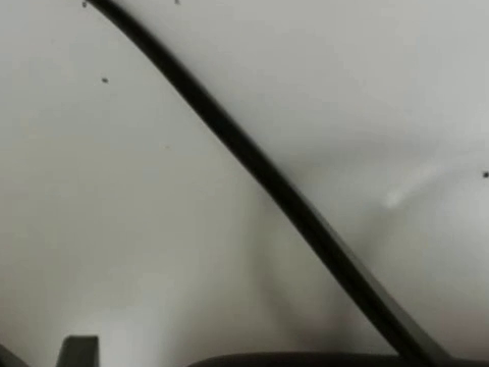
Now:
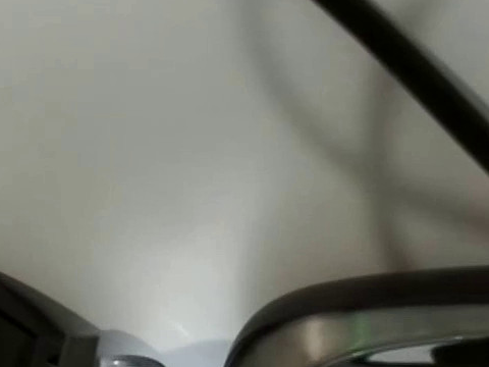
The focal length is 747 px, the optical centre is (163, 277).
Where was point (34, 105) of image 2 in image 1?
[31, 203]
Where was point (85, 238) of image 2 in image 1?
[48, 305]
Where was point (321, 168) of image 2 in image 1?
[233, 273]
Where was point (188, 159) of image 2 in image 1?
[139, 256]
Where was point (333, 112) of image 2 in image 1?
[245, 236]
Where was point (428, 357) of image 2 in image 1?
out of view
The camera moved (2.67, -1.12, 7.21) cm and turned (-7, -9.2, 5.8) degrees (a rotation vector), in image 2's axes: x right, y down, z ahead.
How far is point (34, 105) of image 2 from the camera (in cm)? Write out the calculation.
In image 1: (31, 203)
Lens distortion: small
Corrected for the turn = (31, 203) rotated by (7, 9.2, -5.8) degrees = (139, 119)
Disparity in x = 139 − 34 = 105 px
Pixels from centre = 139 − 163 = -24 px
Depth = (focal length × move right − pixels from centre × move ahead) / disparity = (747 × 2.67 − (-24) × 7.21) / 105 = (1994.49 − (-173.04)) / 105 = 2167.53 / 105 = 20.6 cm
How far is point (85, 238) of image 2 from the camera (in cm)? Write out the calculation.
In image 1: (48, 305)
Lens distortion: small
Corrected for the turn = (48, 305) rotated by (7, 9.2, -5.8) degrees = (167, 219)
Disparity in x = 167 − 85 = 82 px
Pixels from centre = 167 − 163 = 4 px
Depth = (focal length × move right − pixels from centre × move ahead) / disparity = (747 × 2.67 − 4 × 7.21) / 82 = (1994.49 − 28.84) / 82 = 1965.65 / 82 = 24.0 cm
